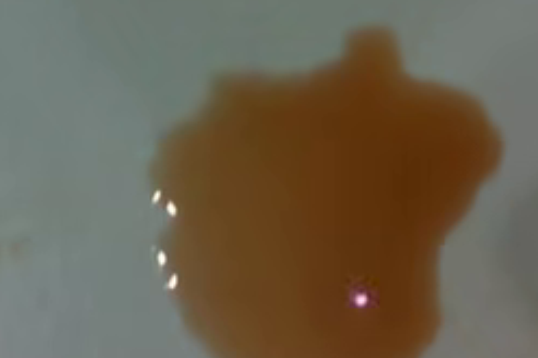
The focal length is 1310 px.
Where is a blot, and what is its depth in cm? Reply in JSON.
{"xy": [313, 192], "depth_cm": 20.7}
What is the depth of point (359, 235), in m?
0.206
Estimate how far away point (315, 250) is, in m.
0.206
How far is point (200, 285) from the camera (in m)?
0.205
